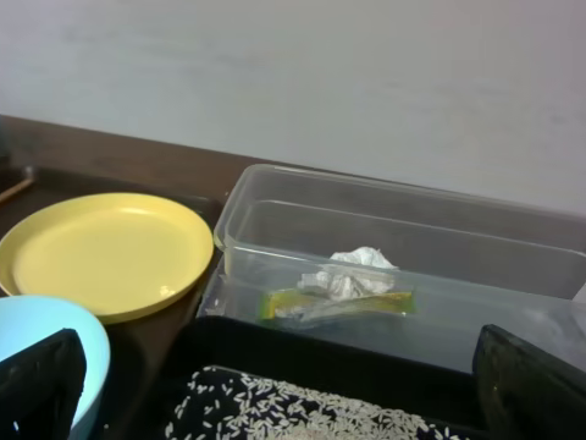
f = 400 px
I need the depth offset of the spot at pixel [303, 153] relative to the spot at pixel [582, 333], please. A rough figure will do. -> around 26 cm
Determine the distance from the spot at pixel [447, 163] to the spot at pixel [57, 64]. A rough figure will do. -> around 61 cm
What's the camera's distance to the spot at pixel [57, 64]? A rough figure will do. -> around 58 cm
